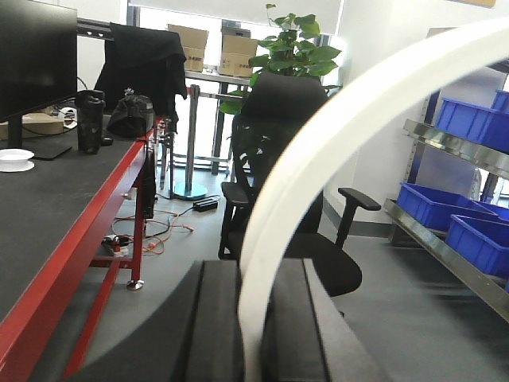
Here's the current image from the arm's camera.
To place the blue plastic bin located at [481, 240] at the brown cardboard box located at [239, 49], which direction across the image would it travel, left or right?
left

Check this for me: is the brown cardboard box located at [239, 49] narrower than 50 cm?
yes

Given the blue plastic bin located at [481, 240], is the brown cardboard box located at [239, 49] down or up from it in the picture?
up

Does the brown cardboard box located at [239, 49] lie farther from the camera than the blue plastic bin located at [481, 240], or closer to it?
farther

